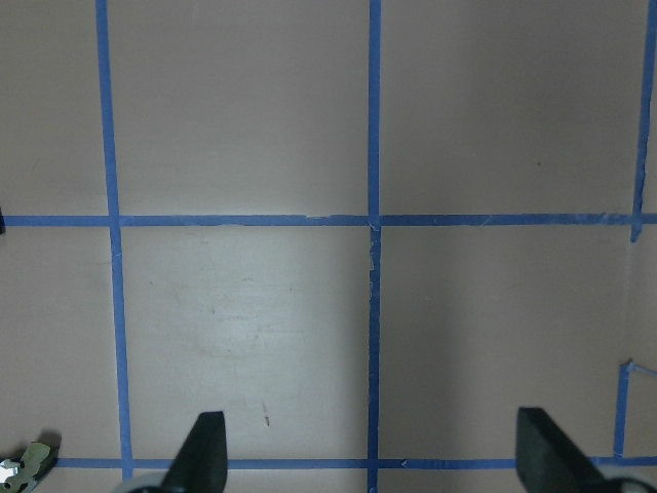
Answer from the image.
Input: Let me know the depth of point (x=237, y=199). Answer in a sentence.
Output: Along the camera's viewing axis, point (x=237, y=199) is 438mm out.
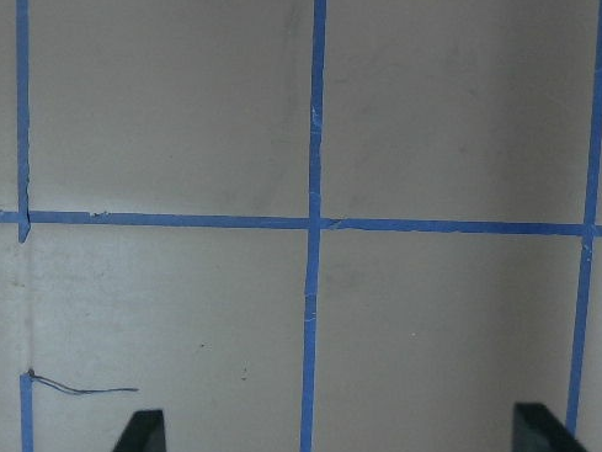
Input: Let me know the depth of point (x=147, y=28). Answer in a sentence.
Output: Along the camera's viewing axis, point (x=147, y=28) is 465mm out.
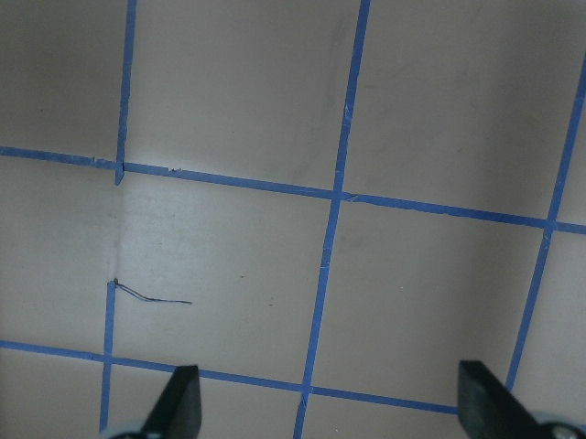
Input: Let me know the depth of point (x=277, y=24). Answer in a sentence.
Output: Along the camera's viewing axis, point (x=277, y=24) is 446mm out.
